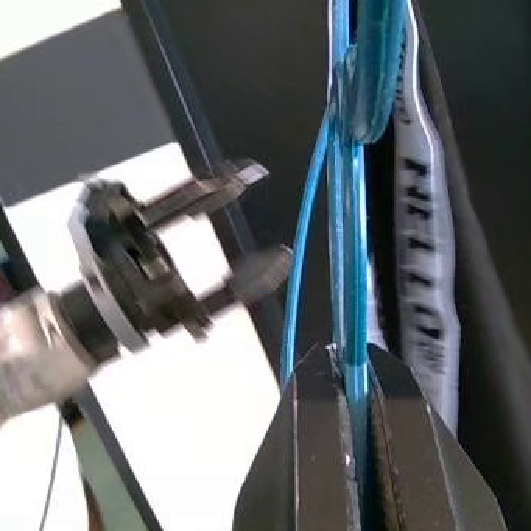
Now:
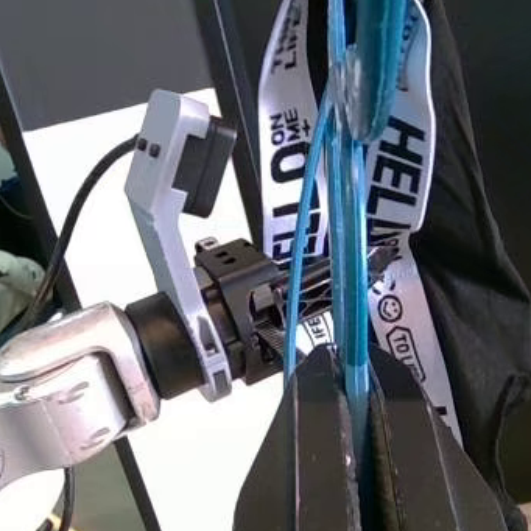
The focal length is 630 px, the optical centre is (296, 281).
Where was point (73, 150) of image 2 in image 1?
[54, 219]
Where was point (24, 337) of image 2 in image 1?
moved
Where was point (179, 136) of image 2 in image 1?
moved
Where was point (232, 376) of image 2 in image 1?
moved
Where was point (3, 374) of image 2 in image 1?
moved
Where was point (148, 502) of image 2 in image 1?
out of view
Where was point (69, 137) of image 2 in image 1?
[49, 208]
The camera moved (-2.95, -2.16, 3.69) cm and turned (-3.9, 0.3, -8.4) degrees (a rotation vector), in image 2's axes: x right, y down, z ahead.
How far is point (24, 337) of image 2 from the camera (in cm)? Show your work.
In image 1: it moved, so can't triangulate
Depth by eye ≈ 27.2 cm
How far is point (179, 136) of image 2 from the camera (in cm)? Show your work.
In image 1: it moved, so can't triangulate
Depth by eye ≈ 24.9 cm
